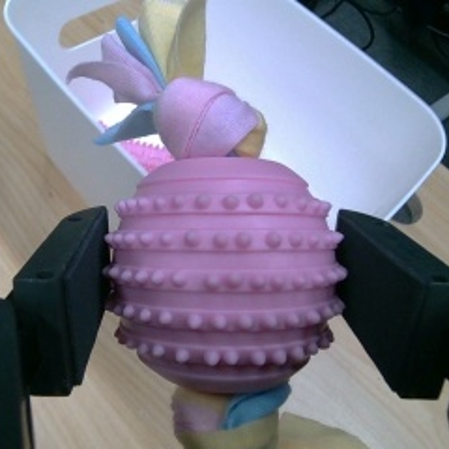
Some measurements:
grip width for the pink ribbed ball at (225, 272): 5 cm.
